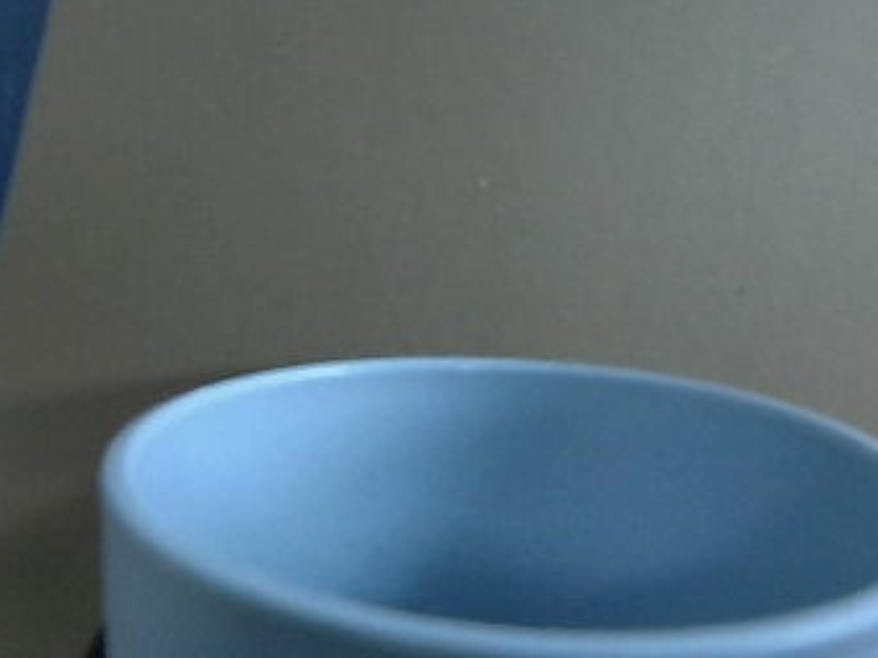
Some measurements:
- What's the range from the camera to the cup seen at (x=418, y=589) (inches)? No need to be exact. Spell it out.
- six inches
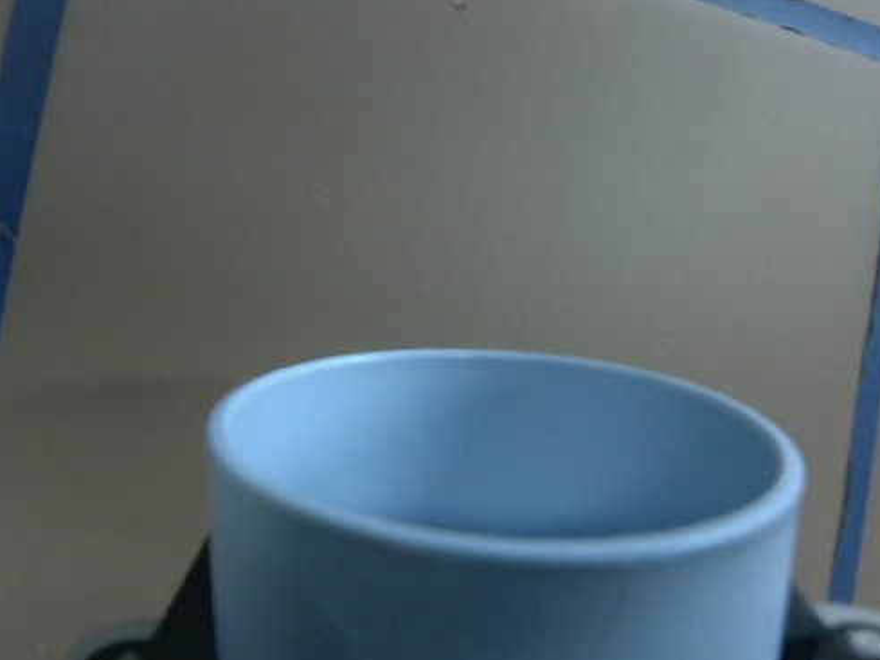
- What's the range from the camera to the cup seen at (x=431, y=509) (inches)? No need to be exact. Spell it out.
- six inches
